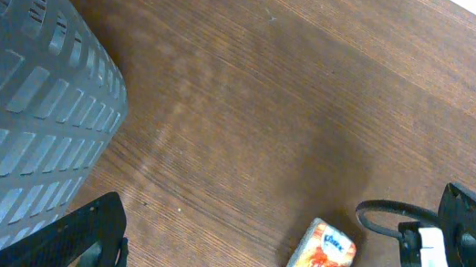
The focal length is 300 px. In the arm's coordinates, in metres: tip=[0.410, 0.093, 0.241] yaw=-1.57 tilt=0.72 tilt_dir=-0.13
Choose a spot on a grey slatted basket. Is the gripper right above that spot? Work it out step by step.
Grey slatted basket: pixel (54, 92)
Going straight down, the gripper lands at: (248, 187)
Gap right in the image ≈ -0.126 m
Gap up in the image ≈ 0.058 m
Image right, in the arm's axes = (cos(yaw), sin(yaw)) = (cos(-1.57), sin(-1.57)) = (0.001, -1.000)
Image up, in the arm's axes = (-sin(yaw), cos(yaw)) = (1.000, 0.001)
Move = gap right × image right + gap up × image up = -0.126 × (0.001, -1.000) + 0.058 × (1.000, 0.001) = (0.058, 0.126) m
New position = tip + move = (0.410, 0.093) + (0.058, 0.126) = (0.468, 0.219) m
Length of the move = √(0.058² + 0.126²) = 0.139 m
Lined up (within 0.02 m)? 0.139 ≥ 0.02, so no
